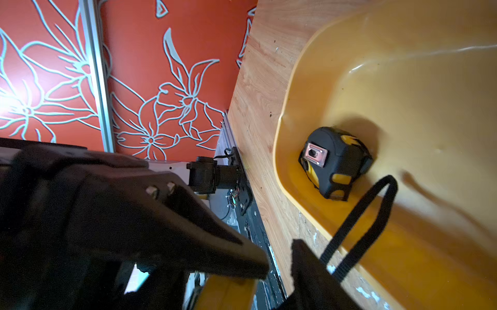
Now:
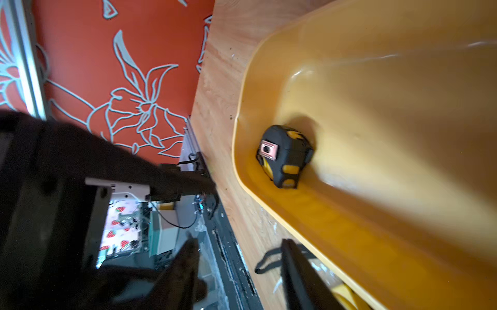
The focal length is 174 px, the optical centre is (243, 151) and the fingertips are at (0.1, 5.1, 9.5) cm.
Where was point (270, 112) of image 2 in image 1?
[318, 111]
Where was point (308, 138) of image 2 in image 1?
[367, 144]
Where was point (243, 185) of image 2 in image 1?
[284, 188]
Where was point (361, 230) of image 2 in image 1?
[435, 264]
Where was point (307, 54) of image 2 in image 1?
[370, 46]
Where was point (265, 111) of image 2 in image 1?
[313, 111]
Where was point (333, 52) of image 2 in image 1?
[406, 43]
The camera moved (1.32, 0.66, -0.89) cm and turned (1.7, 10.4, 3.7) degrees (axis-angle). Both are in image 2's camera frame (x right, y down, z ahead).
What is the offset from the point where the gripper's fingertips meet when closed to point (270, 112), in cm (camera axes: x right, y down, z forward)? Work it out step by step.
Match in image 1: (318, 111)
Lens distortion: small, but non-square pixels can throw off triangulation
Estimated depth ≈ 24.1 cm
Right of the camera ≈ 3.7 cm
Down from the camera ≈ -5.1 cm
From the fingertips = (right, down, depth) - fingertips = (3.7, -5.1, 24.1) - (0.1, 5.1, 9.5) = (3.6, -10.2, 14.6) cm
If I closed now, would that point be between the fingertips? no
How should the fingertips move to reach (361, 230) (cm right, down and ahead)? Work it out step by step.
Match in image 1: (435, 264)
Lens distortion: small
Corrected for the turn = (435, 264) rotated by (-1.7, -10.4, -3.7) degrees = (384, 243)
Parallax in x = 384 - 361 = 23 px
Pixels from centre = 384 - 243 = 141 px
Depth = (focal length · move right - pixels from centre · move ahead) / parallax = (174 · 1.32 - 141 · (-0.89)) / 23 = (229.68 - (-125.49)) / 23 = 355.17 / 23 = 15.4 cm
Right of the camera ≈ 10.5 cm
Down from the camera ≈ 6.5 cm
From the fingertips = (right, down, depth) - fingertips = (10.5, 6.5, 15.4) - (0.1, 5.1, 9.5) = (10.4, 1.4, 5.9) cm
If I closed now, would that point be between the fingertips? no
